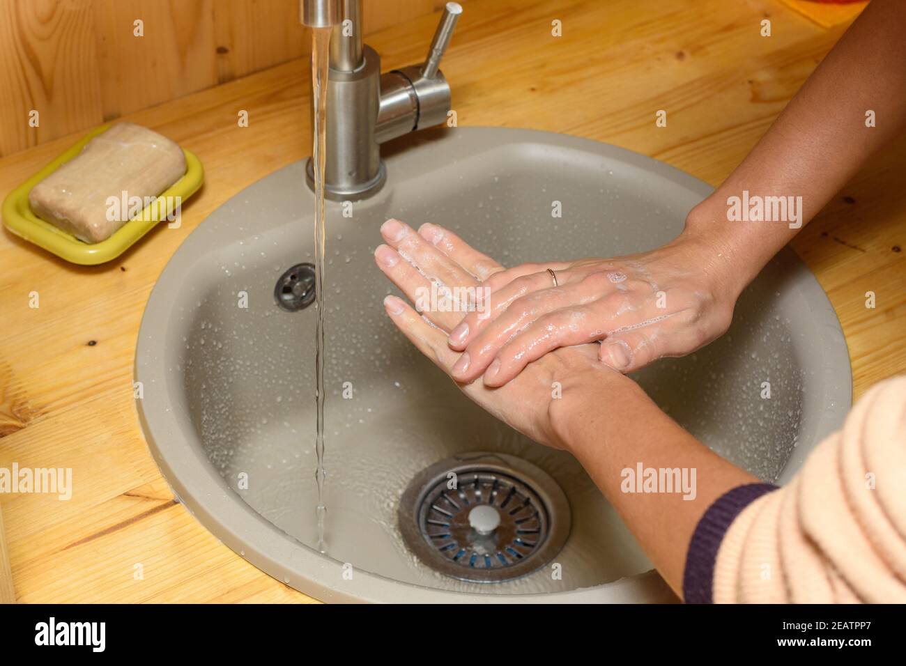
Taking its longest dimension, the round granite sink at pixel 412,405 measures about 19 inches.
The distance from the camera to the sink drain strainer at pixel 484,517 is 45 inches.
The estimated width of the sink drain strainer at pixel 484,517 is 5 inches.
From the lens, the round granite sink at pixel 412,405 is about 48 inches away.
